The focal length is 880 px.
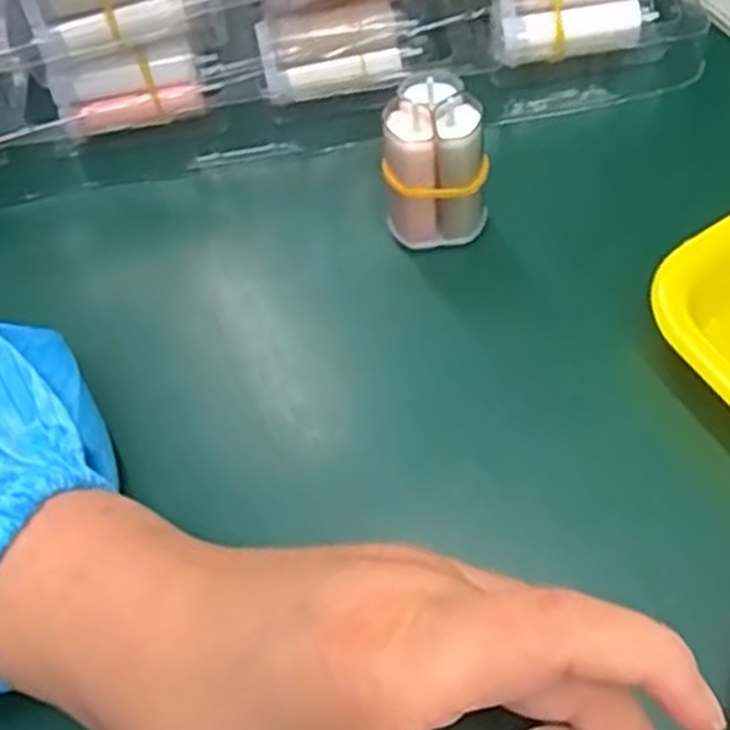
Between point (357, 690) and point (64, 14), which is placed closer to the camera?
point (357, 690)

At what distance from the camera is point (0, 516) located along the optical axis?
0.24 metres

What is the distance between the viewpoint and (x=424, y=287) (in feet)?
1.14

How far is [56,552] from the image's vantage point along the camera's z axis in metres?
0.24

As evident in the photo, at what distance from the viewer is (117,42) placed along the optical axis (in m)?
0.37

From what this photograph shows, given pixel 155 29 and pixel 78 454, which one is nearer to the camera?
pixel 78 454

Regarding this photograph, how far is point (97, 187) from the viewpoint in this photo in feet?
1.27

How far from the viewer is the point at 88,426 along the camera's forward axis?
30.6 cm

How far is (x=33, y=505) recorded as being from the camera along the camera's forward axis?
25.1cm

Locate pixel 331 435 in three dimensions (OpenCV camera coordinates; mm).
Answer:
(-12, 26, 324)

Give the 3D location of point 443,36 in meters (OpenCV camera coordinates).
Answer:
(0.034, -0.142, 0.368)

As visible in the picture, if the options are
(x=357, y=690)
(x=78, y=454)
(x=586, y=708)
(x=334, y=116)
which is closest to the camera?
(x=357, y=690)

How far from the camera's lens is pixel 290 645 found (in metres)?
0.20

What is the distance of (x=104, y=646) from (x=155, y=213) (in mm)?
205

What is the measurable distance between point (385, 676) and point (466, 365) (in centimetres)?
15.5

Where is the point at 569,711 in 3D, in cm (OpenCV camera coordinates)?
(4.8, 8.0, 20.9)

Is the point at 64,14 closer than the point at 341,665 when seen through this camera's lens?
No

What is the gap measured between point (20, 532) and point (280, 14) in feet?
0.80

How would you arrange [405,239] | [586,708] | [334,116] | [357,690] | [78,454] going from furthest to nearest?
[334,116] > [405,239] > [78,454] > [586,708] > [357,690]

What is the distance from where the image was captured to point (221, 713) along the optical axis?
0.662 feet

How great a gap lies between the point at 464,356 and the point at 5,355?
0.513 feet

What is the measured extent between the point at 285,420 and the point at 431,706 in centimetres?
15.3

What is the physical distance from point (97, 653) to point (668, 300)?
0.21 m
